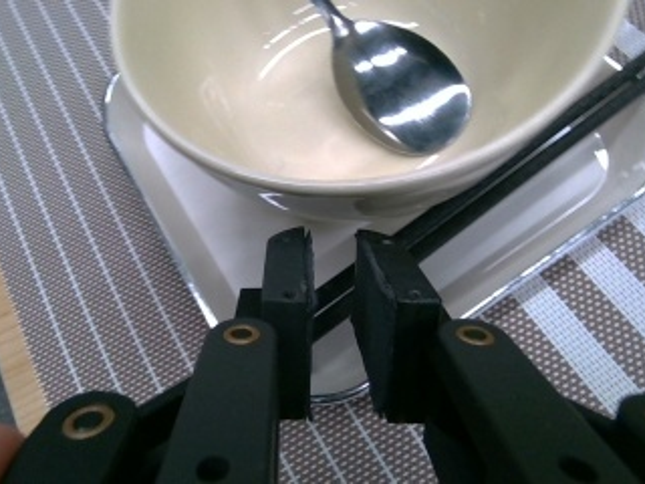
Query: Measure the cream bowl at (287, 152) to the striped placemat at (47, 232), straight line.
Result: 0.103 metres
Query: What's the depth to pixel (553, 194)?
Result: 0.151 metres
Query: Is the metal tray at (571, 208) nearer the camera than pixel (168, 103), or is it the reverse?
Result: pixel (168, 103)
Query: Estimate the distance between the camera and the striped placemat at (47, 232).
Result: 0.167 metres
